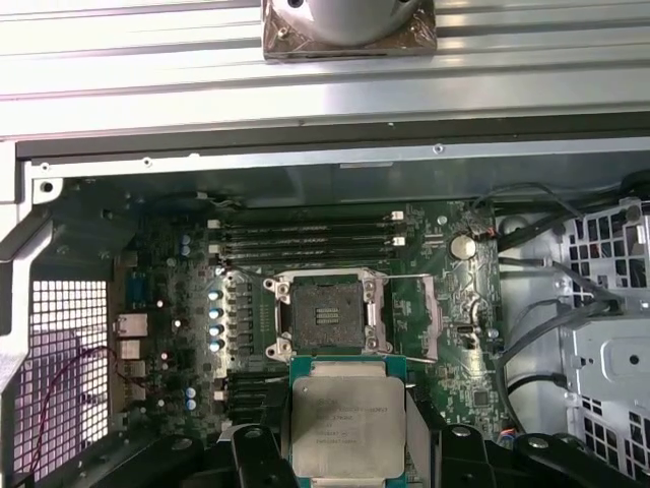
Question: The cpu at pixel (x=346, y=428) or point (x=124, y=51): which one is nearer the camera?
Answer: cpu at pixel (x=346, y=428)

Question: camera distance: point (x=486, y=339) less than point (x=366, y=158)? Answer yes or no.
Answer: no

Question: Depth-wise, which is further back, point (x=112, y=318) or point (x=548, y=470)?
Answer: point (x=112, y=318)

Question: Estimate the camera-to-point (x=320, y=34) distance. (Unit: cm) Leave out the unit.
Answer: 35.2

